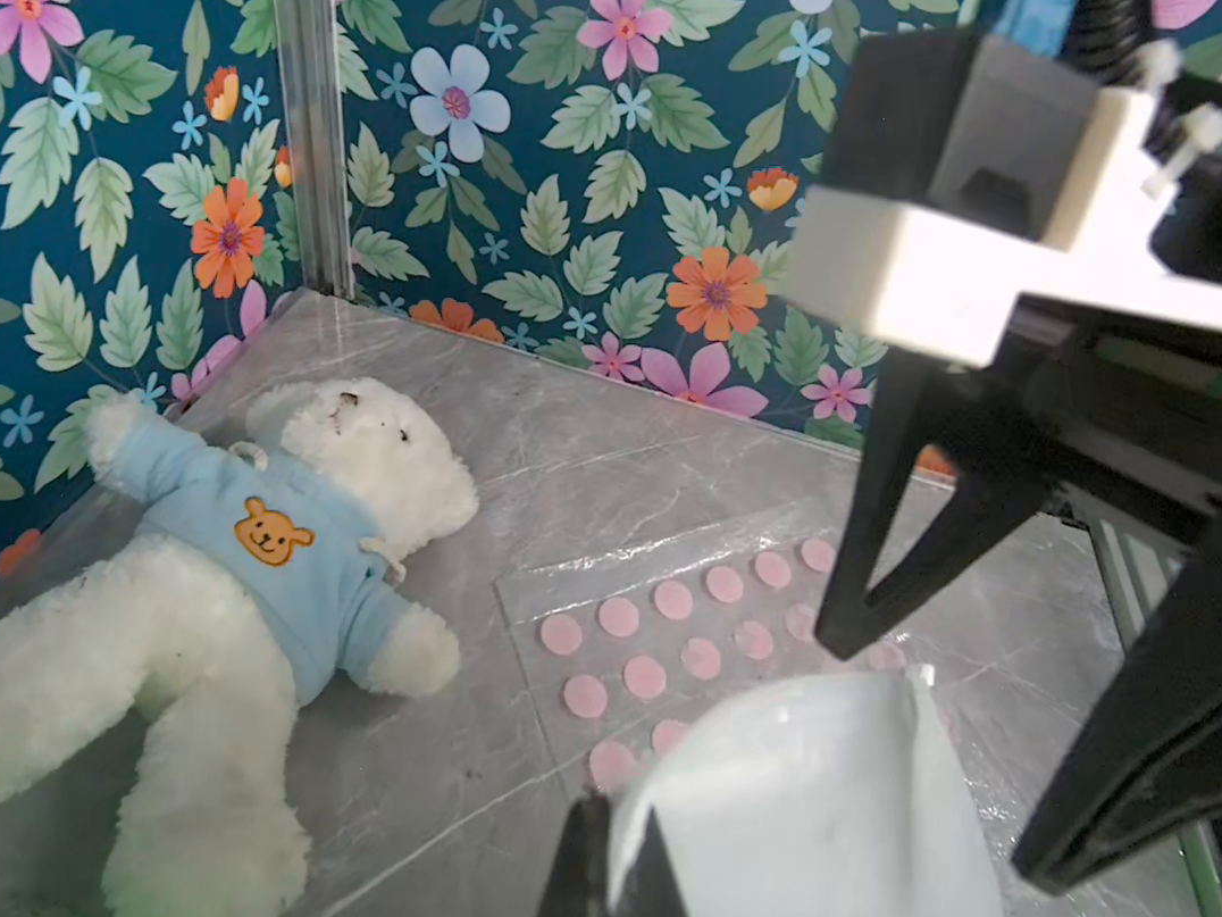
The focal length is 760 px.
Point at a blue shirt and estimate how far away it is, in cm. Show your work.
Pixel: (277, 525)
Edge pixels: (162, 420), (376, 654)
Size in the image = √((376 - 162)² + (654 - 420)²) = 317 px
True size ≈ 16.4 cm
Distance from the camera = focal length · true size / size in the image = 760 · 16.4 / 317 = 39.3 cm
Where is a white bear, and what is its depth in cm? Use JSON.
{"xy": [164, 634], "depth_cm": 35.7}
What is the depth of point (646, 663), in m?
0.482
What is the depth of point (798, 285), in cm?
12.0
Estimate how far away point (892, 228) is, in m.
0.108
